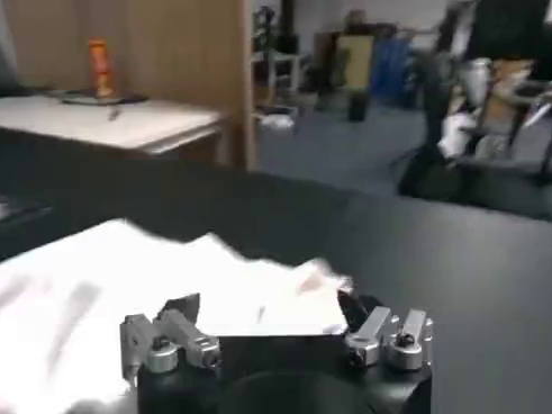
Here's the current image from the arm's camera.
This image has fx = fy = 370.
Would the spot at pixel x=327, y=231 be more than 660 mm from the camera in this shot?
no

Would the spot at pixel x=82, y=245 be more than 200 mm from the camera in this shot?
yes

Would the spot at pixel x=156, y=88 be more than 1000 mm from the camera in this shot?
yes

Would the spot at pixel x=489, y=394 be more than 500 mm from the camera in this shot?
no

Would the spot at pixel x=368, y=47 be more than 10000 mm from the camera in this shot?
no

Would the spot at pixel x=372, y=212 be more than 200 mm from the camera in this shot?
yes

